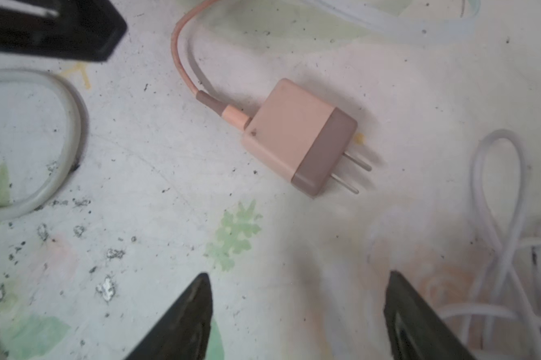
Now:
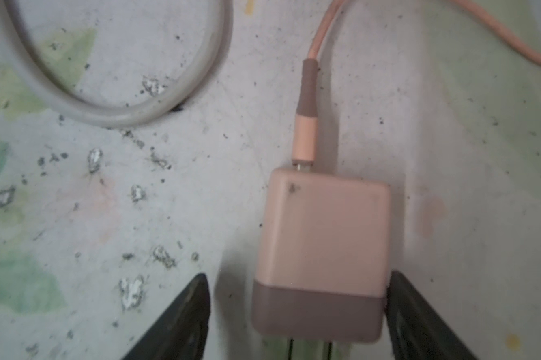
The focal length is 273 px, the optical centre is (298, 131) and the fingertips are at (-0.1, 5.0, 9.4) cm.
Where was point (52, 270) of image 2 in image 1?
[50, 313]
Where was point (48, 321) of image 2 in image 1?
[64, 345]
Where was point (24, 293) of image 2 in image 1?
[41, 339]
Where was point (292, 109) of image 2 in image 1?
[144, 115]
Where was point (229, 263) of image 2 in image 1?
[156, 227]
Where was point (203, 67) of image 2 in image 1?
[74, 133]
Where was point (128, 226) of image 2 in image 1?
[83, 253]
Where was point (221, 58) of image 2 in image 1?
[86, 122]
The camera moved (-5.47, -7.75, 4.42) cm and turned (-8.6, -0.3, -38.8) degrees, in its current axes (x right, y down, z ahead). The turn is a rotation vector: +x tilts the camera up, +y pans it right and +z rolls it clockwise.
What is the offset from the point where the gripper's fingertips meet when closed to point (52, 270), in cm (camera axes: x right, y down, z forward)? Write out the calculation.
Match in image 1: (50, 313)
Lens distortion: small
Corrected for the turn = (50, 313) rotated by (8.6, 0.3, 38.8) degrees = (18, 81)
Parallax in y = 81 − 270 = -189 px
Pixels from centre = 81 − 131 = -50 px
Depth = (focal length × move down − pixels from centre × move ahead) ÷ parallax = (273 × (-7.75) − (-50) × 4.42) ÷ (-189) = (-2115.75 − (-221)) ÷ (-189) = -1894.75 ÷ (-189) = 10.0 cm
Right of the camera ≈ -9.1 cm
Down from the camera ≈ 4.8 cm
Offset = (right, down, depth) − fingertips = (-9.1, 4.8, 10.0) − (-0.1, 5.0, 9.4) = (-9.0, -0.2, 0.6) cm
Between the fingers? no
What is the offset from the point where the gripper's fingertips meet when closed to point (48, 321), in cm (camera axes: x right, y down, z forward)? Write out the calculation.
Match in image 1: (64, 345)
Lens distortion: small
Corrected for the turn = (64, 345) rotated by (8.6, 0.3, 38.8) degrees = (14, 113)
Parallax in y = 113 − 321 = -208 px
Pixels from centre = 113 − 131 = -18 px
Depth = (focal length × move down − pixels from centre × move ahead) ÷ parallax = (273 × (-7.75) − (-18) × 4.42) ÷ (-208) = (-2115.75 − (-79.56)) ÷ (-208) = -2036.19 ÷ (-208) = 9.8 cm
Right of the camera ≈ -9.0 cm
Down from the camera ≈ 6.4 cm
Offset = (right, down, depth) − fingertips = (-9.0, 6.4, 9.8) − (-0.1, 5.0, 9.4) = (-8.9, 1.4, 0.4) cm
Between the fingers? no
